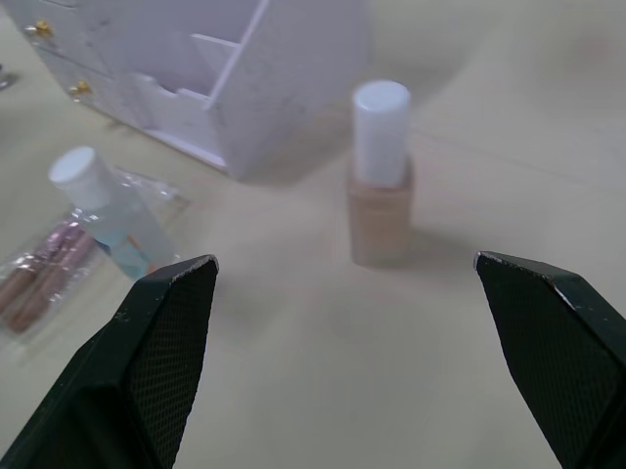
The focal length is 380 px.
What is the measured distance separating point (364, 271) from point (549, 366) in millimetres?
145

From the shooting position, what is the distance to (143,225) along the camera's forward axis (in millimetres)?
200

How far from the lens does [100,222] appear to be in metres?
0.183

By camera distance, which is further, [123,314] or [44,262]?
[44,262]

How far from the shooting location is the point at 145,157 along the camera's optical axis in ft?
1.065

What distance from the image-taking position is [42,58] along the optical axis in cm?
35.9

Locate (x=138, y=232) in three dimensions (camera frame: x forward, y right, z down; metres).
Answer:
(0.197, -0.088, -0.001)

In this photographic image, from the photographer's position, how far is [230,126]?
0.259 metres

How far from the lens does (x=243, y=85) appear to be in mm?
250

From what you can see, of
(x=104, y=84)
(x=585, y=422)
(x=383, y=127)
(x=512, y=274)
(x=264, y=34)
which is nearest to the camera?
(x=585, y=422)

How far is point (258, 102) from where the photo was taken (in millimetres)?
268

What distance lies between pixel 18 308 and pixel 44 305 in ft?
0.058

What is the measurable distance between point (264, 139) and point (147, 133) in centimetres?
11.9

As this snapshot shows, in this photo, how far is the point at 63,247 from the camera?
26.2 cm

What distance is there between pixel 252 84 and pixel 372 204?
127 mm

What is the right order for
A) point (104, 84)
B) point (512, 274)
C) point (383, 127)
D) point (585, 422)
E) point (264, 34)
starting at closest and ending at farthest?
point (585, 422) → point (512, 274) → point (383, 127) → point (264, 34) → point (104, 84)

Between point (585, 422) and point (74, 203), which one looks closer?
point (585, 422)

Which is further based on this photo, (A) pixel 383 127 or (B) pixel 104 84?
(B) pixel 104 84

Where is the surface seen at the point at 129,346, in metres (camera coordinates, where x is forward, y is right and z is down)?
(0.059, -0.028, 0.017)

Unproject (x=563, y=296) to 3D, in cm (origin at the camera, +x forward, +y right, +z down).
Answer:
(6.8, 4.5, 1.1)

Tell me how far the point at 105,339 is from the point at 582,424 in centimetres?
7.9

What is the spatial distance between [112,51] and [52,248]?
153mm

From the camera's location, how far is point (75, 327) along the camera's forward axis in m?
0.224
